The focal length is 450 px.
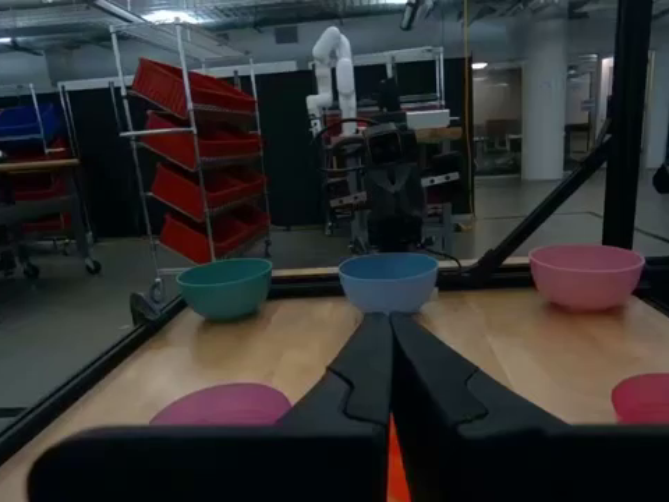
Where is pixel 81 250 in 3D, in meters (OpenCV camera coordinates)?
(-2.131, -0.005, 3.880)

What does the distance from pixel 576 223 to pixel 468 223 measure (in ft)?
3.097

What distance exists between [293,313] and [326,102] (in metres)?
2.222

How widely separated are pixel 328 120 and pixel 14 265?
119.02 inches

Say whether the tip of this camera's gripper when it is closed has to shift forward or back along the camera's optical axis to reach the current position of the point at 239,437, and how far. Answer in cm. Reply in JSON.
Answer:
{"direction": "back", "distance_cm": 7.3}

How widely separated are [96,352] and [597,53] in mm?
5915

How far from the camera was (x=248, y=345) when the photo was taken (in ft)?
1.996

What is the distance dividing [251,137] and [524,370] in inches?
136.67

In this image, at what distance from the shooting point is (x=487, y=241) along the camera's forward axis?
3610 mm

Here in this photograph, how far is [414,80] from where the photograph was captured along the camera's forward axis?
4325mm

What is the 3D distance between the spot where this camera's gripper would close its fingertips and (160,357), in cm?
55.4

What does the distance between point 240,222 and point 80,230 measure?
144.0 centimetres

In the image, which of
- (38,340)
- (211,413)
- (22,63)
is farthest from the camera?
(22,63)

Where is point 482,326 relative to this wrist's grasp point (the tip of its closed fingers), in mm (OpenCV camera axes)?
(183, 81, 484)

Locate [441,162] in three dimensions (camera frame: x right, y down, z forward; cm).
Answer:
(14.2, -11.7, 59.5)

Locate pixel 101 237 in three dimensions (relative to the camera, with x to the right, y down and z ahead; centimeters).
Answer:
(-258.1, -14.6, 508.9)

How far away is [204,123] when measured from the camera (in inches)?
119.78

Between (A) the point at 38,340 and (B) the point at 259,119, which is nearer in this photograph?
(A) the point at 38,340

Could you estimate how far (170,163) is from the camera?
301.5 cm

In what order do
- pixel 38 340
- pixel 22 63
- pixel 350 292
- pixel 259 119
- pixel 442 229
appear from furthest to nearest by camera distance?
pixel 22 63
pixel 259 119
pixel 442 229
pixel 38 340
pixel 350 292

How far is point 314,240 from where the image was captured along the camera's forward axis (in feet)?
14.080

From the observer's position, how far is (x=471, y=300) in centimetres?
69.3

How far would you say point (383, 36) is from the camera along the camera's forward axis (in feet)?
15.731

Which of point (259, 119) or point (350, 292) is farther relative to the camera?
point (259, 119)

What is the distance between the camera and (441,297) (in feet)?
2.361

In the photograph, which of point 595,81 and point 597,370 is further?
point 595,81

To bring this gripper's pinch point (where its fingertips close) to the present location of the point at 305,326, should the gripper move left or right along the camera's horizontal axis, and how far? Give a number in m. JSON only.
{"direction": "left", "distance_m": 0.055}
